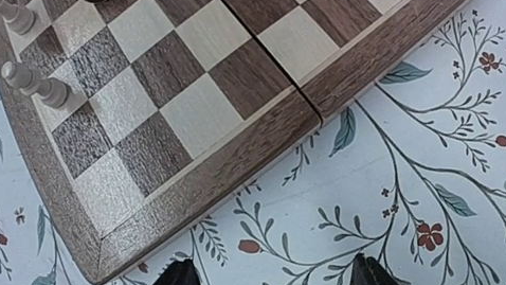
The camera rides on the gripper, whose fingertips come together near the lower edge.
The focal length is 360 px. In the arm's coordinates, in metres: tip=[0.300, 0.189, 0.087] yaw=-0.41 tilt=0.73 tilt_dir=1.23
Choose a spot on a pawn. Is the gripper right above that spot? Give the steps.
Pawn: pixel (52, 91)
Going straight down, the gripper lands at: (283, 241)
Gap right in the image ≈ -0.116 m
Gap up in the image ≈ 0.075 m
Image right, in the arm's axes = (cos(yaw), sin(yaw)) = (cos(-0.41), sin(-0.41)) = (0.917, -0.399)
Image up, in the arm's axes = (-sin(yaw), cos(yaw)) = (0.399, 0.917)
Move = gap right · image right + gap up · image up = -0.116 · (0.917, -0.399) + 0.075 · (0.399, 0.917) = (-0.076, 0.115) m
Target = tip + move = (0.300, 0.189) + (-0.076, 0.115) = (0.224, 0.304) m
Distance to move = √((-0.076)² + 0.115²) = 0.138 m
Lined up (within 0.02 m)? 0.138 ≥ 0.02, so no
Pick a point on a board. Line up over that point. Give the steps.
Board: pixel (213, 59)
Going straight down, the gripper lands at: (283, 241)
Gap right in the image ≈ -0.030 m
Gap up in the image ≈ 0.089 m
Image right, in the arm's axes = (cos(yaw), sin(yaw)) = (cos(-0.41), sin(-0.41)) = (0.917, -0.399)
Image up, in the arm's axes = (-sin(yaw), cos(yaw)) = (0.399, 0.917)
Move = gap right · image right + gap up · image up = -0.030 · (0.917, -0.399) + 0.089 · (0.399, 0.917) = (0.008, 0.094) m
Target = tip + move = (0.300, 0.189) + (0.008, 0.094) = (0.308, 0.283) m
Distance to move = √(0.008² + 0.094²) = 0.094 m
Already lined up (within 0.02 m)? 0.094 ≥ 0.02, so no
